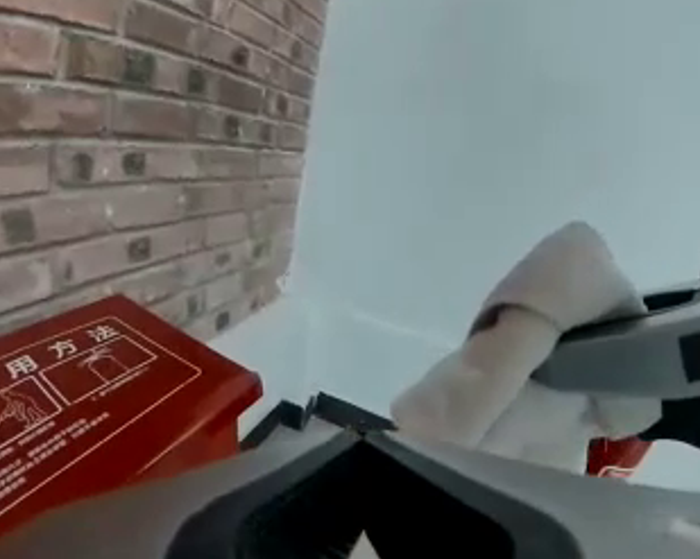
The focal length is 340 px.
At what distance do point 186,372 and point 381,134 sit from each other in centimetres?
62.4

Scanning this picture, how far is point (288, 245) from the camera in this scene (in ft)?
2.709

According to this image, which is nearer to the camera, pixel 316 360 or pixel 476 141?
pixel 476 141

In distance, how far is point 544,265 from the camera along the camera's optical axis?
0.132 metres

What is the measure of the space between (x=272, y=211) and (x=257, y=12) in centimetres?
39.0

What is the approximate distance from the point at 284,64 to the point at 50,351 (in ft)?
2.008

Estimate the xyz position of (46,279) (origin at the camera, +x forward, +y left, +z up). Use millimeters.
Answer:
(314, 343, -3)

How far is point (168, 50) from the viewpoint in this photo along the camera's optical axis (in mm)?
364

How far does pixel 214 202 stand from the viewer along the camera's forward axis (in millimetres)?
544

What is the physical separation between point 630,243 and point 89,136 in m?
0.923

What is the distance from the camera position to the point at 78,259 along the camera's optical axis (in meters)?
0.347

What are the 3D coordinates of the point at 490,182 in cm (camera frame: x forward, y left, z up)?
(65.8, -29.0, 20.1)

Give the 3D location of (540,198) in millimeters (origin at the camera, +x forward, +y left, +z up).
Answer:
(632, -389, 165)

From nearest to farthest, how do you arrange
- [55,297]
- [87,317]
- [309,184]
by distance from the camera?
[87,317] < [55,297] < [309,184]

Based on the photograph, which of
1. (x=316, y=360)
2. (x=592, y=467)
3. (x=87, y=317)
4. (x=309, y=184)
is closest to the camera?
(x=87, y=317)

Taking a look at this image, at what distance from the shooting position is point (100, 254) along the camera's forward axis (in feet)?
1.233

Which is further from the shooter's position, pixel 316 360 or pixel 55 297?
pixel 316 360

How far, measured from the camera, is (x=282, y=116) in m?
0.639

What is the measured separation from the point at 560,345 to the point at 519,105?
0.651 metres

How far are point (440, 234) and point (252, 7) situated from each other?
0.566m

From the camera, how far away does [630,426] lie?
0.409 feet

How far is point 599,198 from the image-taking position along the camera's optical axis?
59.1cm

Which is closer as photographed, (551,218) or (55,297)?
(55,297)
